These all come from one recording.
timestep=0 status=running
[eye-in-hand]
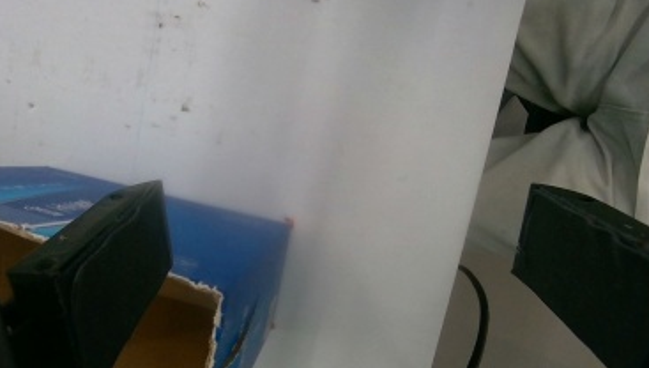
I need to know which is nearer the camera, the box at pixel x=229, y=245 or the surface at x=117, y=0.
box at pixel x=229, y=245

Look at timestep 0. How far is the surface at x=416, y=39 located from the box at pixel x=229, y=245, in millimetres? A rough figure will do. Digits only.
215

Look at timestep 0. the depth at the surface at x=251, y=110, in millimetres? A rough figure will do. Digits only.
325

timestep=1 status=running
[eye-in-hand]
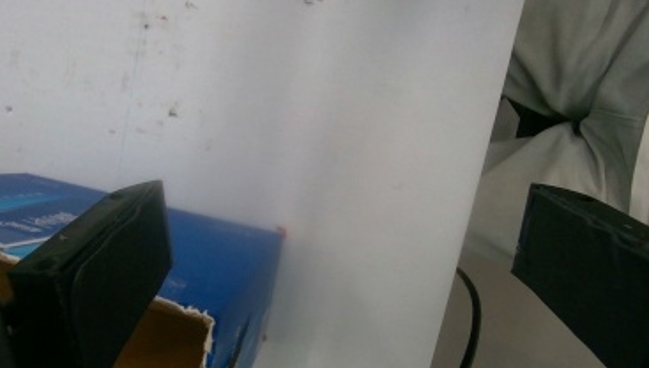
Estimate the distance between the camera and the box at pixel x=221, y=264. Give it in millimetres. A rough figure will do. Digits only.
222

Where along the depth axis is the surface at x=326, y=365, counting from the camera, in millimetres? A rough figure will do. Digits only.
327

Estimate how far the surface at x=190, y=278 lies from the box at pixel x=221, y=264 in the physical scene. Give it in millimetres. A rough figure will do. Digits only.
30

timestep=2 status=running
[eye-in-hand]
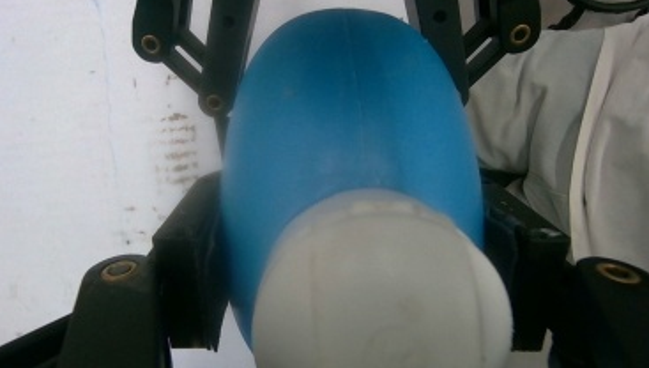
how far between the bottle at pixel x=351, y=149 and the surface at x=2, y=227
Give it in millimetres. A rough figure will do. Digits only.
415

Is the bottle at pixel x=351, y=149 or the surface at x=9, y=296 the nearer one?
bottle at pixel x=351, y=149

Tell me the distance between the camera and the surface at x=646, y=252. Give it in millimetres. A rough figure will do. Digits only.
405

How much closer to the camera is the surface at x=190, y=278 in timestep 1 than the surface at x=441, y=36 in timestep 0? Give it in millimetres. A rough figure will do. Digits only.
115

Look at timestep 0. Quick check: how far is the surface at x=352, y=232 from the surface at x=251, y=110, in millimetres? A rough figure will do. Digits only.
134

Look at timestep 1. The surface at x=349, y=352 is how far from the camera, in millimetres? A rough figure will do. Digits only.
325

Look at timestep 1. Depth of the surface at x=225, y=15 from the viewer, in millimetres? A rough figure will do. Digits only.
307

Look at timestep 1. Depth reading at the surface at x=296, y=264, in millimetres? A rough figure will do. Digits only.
321

